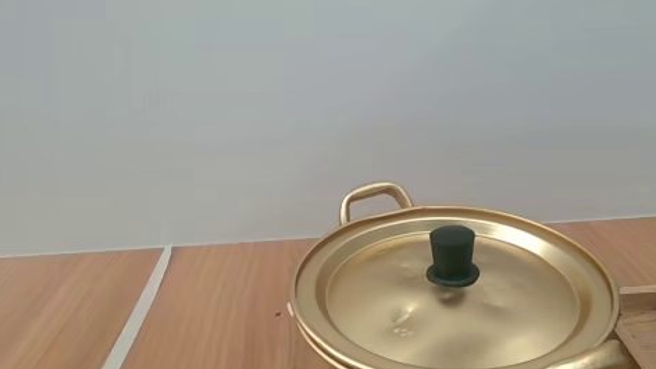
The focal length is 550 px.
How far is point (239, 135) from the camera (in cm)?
44.6
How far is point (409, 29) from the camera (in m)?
0.414
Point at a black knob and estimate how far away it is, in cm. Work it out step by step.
Position in the image: (453, 270)
Opposite edges: (453, 226), (453, 286)
Apparent size = 286 - 226 = 60 px
Real size ~ 3.1 cm
Depth = focal length * real size / apparent size = 550 * 3.1 / 60 = 28.4 cm
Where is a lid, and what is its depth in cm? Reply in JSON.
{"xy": [430, 298], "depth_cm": 27.3}
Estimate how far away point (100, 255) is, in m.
0.480
